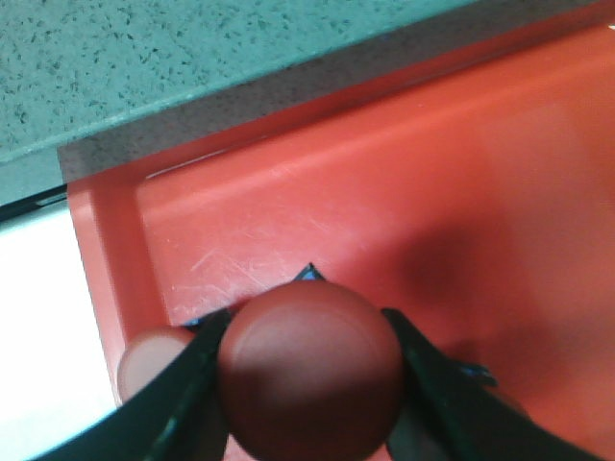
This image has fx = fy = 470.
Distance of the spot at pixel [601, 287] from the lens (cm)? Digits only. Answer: 23.9
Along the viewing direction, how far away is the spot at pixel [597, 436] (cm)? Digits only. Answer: 23.0
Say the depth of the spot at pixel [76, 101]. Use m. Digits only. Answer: 0.184
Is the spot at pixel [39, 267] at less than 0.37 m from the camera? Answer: Yep.
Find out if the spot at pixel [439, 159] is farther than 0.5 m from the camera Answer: Nope.
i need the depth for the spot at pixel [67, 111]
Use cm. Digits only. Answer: 18.4
